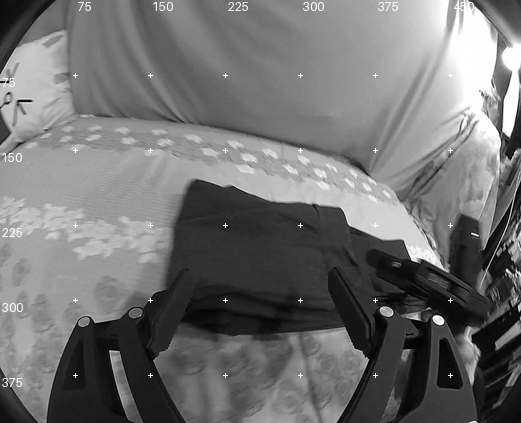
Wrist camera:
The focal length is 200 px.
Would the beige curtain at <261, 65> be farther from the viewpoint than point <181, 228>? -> yes
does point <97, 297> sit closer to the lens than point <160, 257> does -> yes
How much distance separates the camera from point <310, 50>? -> 31.8 cm
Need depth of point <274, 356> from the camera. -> 15.4 cm
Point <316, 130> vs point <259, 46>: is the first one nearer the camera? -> no
